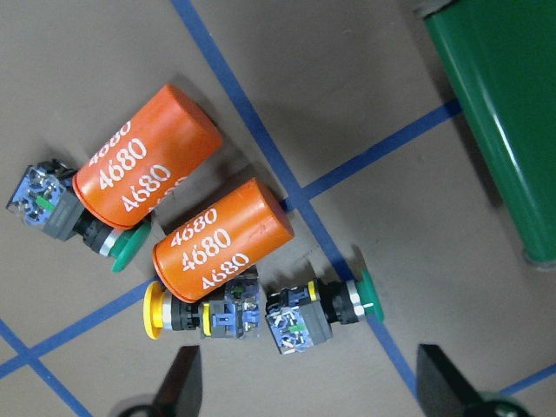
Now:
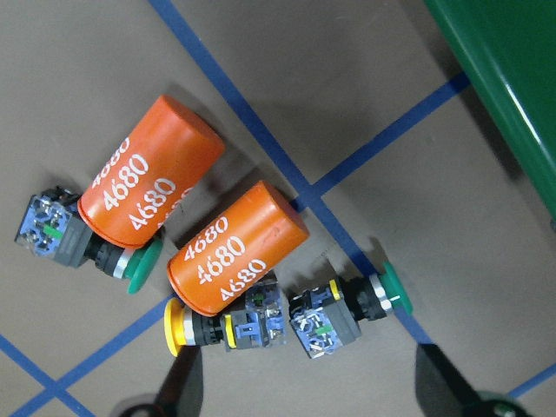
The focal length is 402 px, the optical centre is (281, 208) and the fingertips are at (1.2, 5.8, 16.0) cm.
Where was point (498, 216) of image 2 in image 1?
[475, 239]
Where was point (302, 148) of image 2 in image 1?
[297, 152]
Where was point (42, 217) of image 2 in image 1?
[36, 188]
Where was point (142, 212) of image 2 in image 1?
[135, 195]
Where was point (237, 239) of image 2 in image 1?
[224, 232]
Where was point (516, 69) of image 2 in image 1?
[506, 102]
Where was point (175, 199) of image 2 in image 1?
[168, 186]
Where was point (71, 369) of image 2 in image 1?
[46, 339]
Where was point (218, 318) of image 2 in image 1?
[197, 305]
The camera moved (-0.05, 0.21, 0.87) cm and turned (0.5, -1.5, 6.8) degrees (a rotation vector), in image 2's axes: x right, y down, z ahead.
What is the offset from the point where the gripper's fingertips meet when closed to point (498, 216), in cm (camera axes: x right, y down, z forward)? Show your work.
Match in image 1: (475, 239)
Lens distortion: small
Corrected for the turn = (475, 239) rotated by (-0.5, 1.5, -6.8) degrees = (491, 219)
Shift in x = 491 - 498 = -7 px, too small to triangulate
Estimated depth ~ 27.8 cm
Right of the camera = (x - centre x) * depth / focal length = (498 - 281) * 27.8 / 402 = 15.0 cm
Down from the camera = (y - centre y) * depth / focal length = (216 - 208) * 27.8 / 402 = 0.6 cm
Offset = (right, down, depth) - fingertips = (15.0, 0.6, 27.8) - (1.2, 5.8, 16.0) = (13.8, -5.2, 11.8) cm
Between the fingers? no
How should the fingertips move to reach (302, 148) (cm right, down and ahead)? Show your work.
Match in image 1: (297, 152)
Lens distortion: small
Corrected for the turn = (297, 152) rotated by (-0.5, 1.5, -6.8) degrees = (301, 153)
Shift in y = 153 - 148 = 5 px, too small to triangulate
Estimated depth ~ 25.9 cm
Right of the camera = (x - centre x) * depth / focal length = (302 - 281) * 25.9 / 402 = 1.4 cm
Down from the camera = (y - centre y) * depth / focal length = (148 - 208) * 25.9 / 402 = -3.9 cm
Offset = (right, down, depth) - fingertips = (1.4, -3.9, 25.9) - (1.2, 5.8, 16.0) = (0.2, -9.7, 9.9) cm
Between the fingers? no
